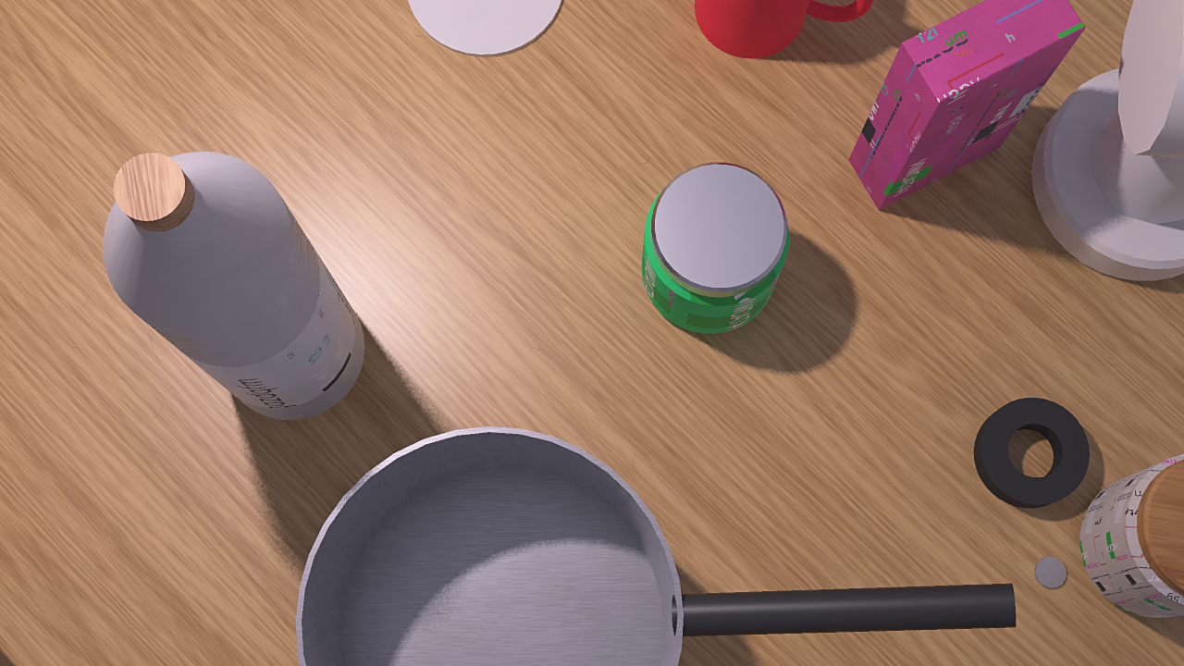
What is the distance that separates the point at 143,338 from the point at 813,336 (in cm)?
41.1

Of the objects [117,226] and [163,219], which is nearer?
[163,219]

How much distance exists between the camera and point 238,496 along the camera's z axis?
3.063 ft

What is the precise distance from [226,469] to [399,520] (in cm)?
11.0

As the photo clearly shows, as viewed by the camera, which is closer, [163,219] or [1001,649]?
[163,219]

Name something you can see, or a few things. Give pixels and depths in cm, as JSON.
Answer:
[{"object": "coin", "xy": [1050, 572], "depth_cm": 91.8}, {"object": "bottle", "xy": [231, 281], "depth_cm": 70.3}]

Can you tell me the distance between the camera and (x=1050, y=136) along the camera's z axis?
3.110 ft

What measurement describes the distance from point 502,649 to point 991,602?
288 mm

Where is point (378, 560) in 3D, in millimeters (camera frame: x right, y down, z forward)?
(-126, 134, 920)

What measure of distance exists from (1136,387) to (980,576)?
0.499ft

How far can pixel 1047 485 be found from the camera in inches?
35.94

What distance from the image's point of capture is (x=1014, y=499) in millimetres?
912

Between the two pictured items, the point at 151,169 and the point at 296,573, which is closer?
the point at 151,169

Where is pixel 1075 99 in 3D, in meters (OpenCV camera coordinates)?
(0.295, -0.143, 0.951)

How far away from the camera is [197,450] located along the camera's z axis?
0.94 m

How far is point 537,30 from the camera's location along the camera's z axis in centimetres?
99.7

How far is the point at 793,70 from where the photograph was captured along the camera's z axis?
99.4 centimetres

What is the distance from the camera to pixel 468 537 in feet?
3.03
